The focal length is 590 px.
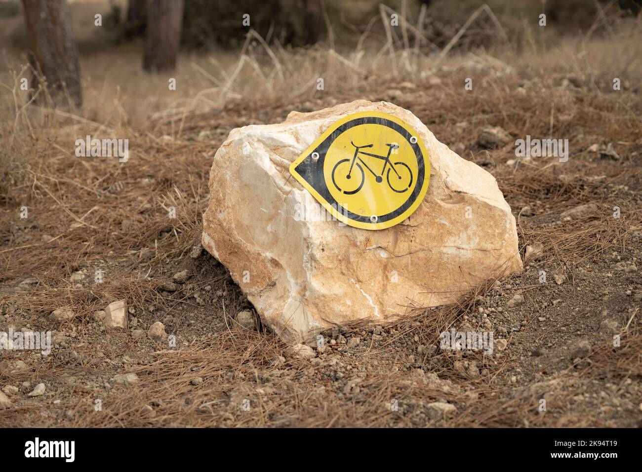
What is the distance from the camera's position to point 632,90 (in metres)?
4.73

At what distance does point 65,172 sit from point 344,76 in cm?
259

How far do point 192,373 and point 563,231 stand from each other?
1.91 m

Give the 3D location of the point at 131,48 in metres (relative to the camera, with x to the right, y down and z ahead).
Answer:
(-3.90, -3.86, 12.07)

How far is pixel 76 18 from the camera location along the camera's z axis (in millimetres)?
14586

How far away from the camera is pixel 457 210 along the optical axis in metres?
2.55

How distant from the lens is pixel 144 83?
25.6 ft

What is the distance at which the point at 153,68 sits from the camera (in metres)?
8.77

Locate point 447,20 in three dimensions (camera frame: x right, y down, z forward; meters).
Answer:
(2.39, -4.05, 11.07)

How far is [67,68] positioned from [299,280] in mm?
4275

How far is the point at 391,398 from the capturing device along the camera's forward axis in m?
2.09

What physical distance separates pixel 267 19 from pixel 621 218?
31.7 ft

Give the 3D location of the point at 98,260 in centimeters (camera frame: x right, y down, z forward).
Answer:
(-120, 13, 317)

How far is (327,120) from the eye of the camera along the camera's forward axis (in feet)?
8.57

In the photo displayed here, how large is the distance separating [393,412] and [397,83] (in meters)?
3.65

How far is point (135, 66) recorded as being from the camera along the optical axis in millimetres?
9898

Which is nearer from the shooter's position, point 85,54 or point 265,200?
point 265,200

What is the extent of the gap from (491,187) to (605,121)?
2014mm

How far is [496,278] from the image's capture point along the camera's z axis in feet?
8.50
